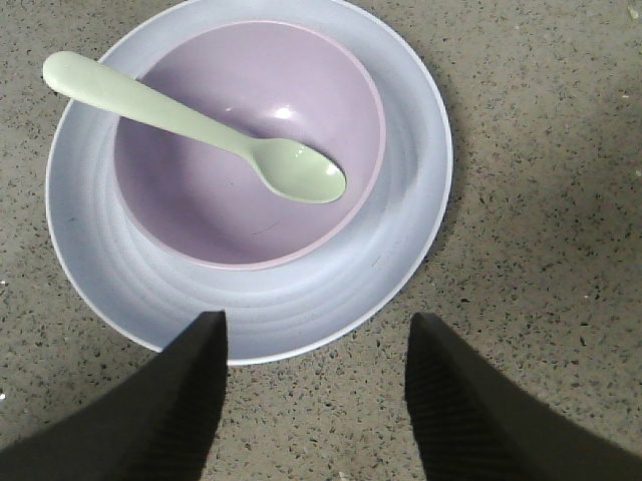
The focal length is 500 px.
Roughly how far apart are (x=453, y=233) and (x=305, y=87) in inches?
4.60

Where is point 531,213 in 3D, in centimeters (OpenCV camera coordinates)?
(11.1, -0.6, 26.6)

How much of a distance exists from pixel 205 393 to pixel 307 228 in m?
0.163

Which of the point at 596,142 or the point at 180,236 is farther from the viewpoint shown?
the point at 596,142

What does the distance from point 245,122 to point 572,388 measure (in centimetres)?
22.1

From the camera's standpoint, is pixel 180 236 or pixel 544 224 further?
pixel 544 224

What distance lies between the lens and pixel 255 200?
277 millimetres

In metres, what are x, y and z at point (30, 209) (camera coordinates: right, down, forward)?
(-0.173, -0.009, 0.296)

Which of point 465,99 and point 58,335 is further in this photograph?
point 465,99

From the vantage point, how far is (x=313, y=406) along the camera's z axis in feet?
0.786

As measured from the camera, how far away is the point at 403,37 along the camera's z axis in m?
0.314

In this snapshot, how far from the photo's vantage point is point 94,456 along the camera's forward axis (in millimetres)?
61

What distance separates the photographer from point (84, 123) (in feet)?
0.954

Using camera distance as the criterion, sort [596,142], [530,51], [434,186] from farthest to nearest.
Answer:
[530,51], [596,142], [434,186]

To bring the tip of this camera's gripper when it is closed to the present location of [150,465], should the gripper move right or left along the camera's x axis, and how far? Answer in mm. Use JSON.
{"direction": "left", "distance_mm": 23}

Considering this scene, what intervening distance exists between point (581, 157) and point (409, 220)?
106 millimetres

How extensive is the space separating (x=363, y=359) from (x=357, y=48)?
178mm

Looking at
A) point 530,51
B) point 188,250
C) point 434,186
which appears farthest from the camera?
point 530,51

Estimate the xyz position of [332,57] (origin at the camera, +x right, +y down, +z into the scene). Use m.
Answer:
(0.005, -0.088, 0.261)

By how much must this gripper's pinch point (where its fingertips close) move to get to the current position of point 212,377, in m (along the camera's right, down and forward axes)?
(-0.023, 0.002, -0.017)

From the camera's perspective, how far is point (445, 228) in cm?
26.7

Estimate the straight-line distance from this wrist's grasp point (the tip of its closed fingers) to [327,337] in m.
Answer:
0.110

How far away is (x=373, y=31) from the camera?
0.937 ft

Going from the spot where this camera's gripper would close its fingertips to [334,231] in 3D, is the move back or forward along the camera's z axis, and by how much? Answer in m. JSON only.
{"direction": "forward", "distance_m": 0.096}

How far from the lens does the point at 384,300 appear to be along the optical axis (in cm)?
23.1

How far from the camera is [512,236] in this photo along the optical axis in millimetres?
262

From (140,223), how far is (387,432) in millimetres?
149
